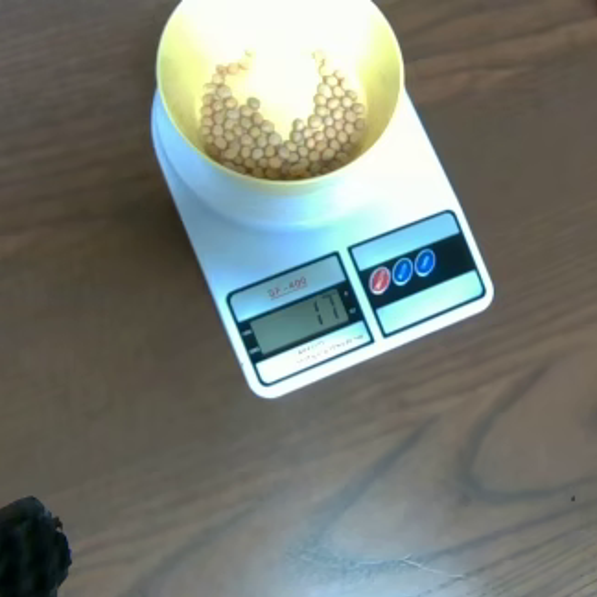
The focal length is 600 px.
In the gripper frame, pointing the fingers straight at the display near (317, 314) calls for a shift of 17 mm left and 66 mm down.
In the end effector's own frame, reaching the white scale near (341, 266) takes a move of 4 mm left, 43 mm down and 248 mm forward.
